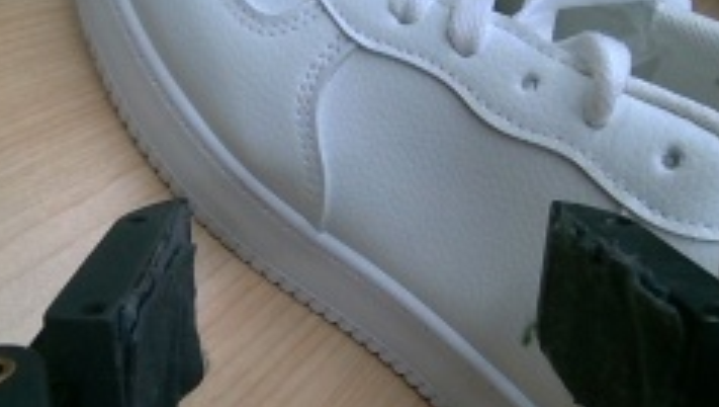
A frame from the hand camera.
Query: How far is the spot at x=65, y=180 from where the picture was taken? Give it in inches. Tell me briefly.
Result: Seen from the camera, the spot at x=65, y=180 lies at a depth of 6.8 in.
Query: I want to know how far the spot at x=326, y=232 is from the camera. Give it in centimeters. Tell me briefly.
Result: From the lens, the spot at x=326, y=232 is about 16.7 cm away.
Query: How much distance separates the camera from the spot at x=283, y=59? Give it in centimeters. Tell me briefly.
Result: Relative to the camera, the spot at x=283, y=59 sits at a depth of 15.8 cm.
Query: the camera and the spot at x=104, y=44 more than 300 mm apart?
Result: no
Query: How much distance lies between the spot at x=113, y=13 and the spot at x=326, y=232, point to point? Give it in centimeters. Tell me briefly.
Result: As the crow flies, the spot at x=113, y=13 to the spot at x=326, y=232 is 8.2 cm.
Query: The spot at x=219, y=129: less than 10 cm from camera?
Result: no
